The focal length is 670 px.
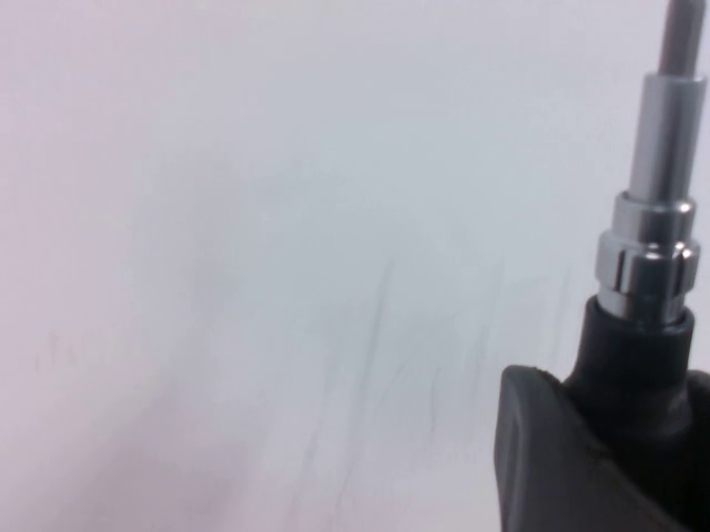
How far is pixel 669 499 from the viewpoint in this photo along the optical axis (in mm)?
104

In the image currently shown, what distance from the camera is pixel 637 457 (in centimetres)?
10.2

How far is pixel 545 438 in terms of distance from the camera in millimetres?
84

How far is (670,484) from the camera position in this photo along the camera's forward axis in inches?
4.06

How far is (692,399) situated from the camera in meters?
0.101

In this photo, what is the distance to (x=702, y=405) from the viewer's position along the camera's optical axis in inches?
3.86

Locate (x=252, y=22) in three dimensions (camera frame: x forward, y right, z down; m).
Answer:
(0.243, -0.035, -0.093)

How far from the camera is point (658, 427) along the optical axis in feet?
0.338

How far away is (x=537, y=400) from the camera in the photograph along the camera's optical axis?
0.095m

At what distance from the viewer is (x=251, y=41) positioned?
0.243 meters
